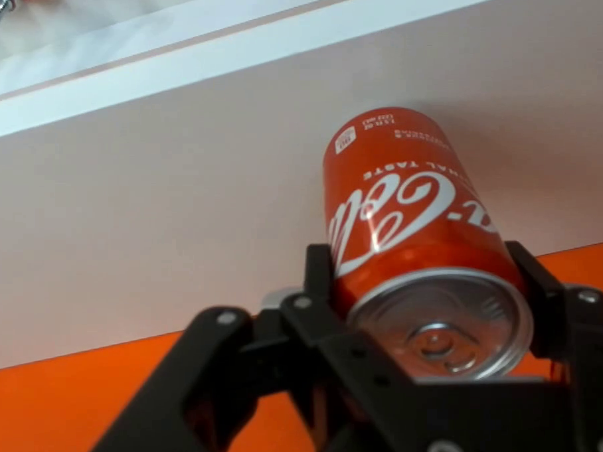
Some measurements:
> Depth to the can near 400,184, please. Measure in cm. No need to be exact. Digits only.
15
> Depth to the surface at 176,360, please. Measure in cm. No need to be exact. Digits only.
10
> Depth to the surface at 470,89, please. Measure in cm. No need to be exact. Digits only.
20
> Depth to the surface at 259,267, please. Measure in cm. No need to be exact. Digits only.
31
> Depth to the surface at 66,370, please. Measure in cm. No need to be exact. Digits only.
38
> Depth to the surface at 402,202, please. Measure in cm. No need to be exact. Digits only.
15
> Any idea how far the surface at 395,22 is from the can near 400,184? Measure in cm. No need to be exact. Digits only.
7
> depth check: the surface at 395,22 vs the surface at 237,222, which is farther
surface at 237,222
